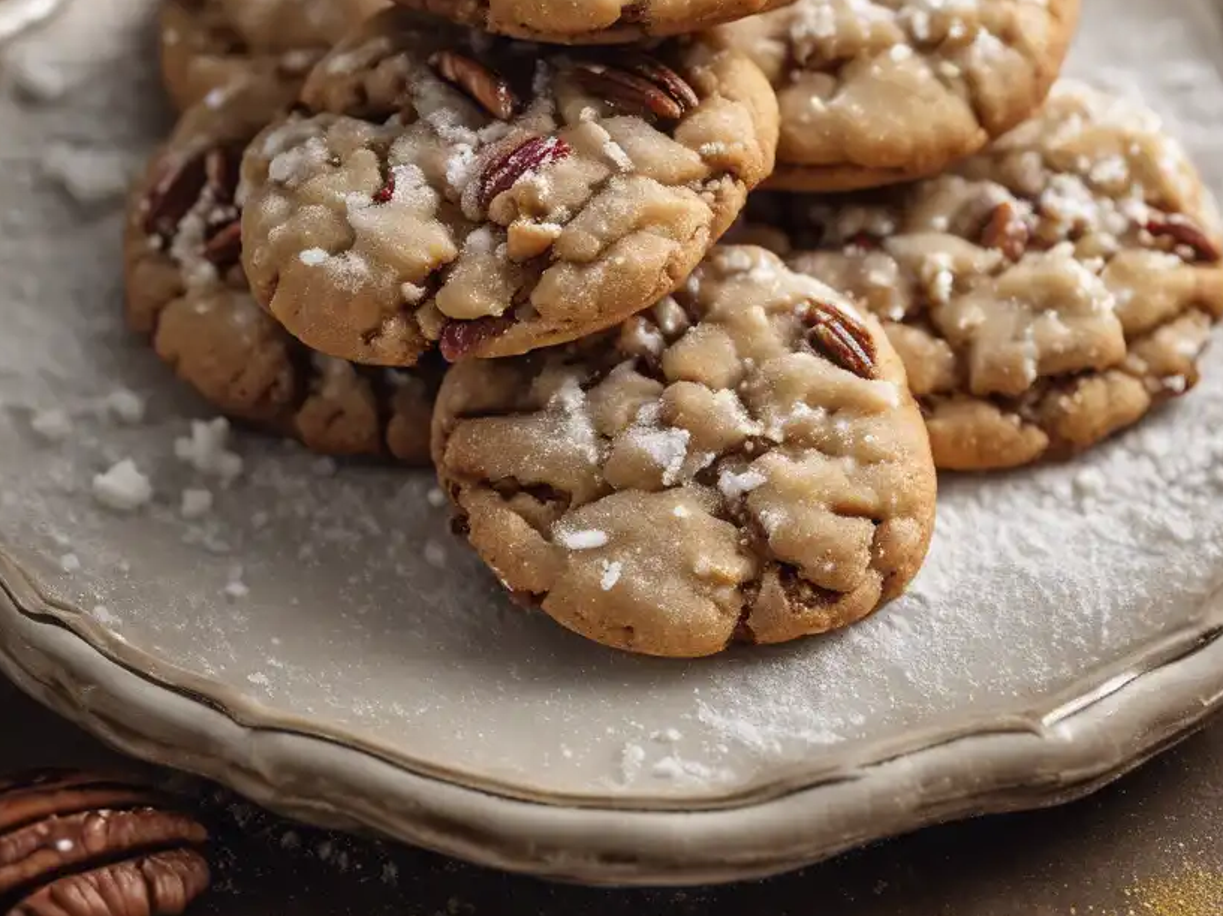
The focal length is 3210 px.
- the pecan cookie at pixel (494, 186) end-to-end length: 6.5 cm.
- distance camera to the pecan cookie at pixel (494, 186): 38.3 cm.
